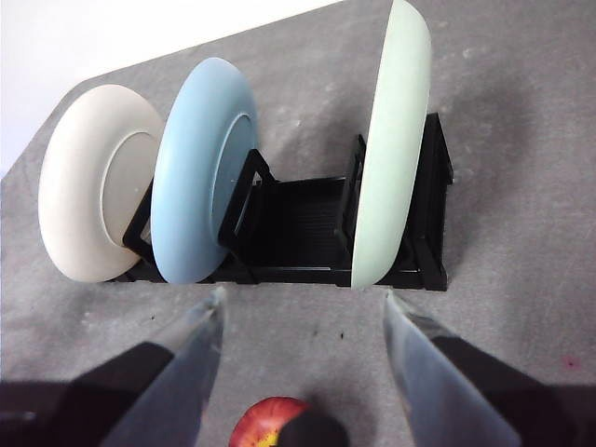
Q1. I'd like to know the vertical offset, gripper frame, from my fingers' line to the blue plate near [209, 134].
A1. 23 millimeters up

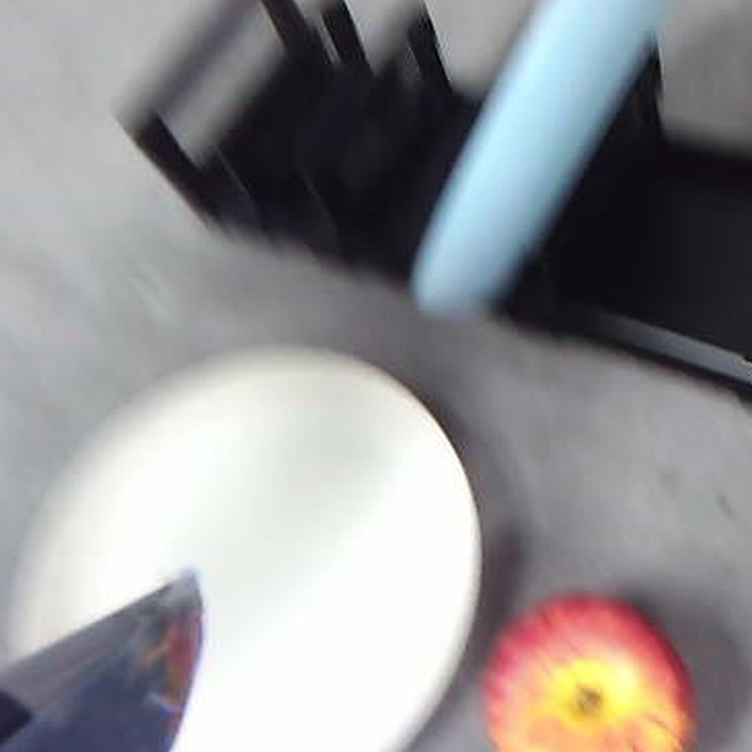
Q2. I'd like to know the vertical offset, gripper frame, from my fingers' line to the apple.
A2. 111 millimeters down

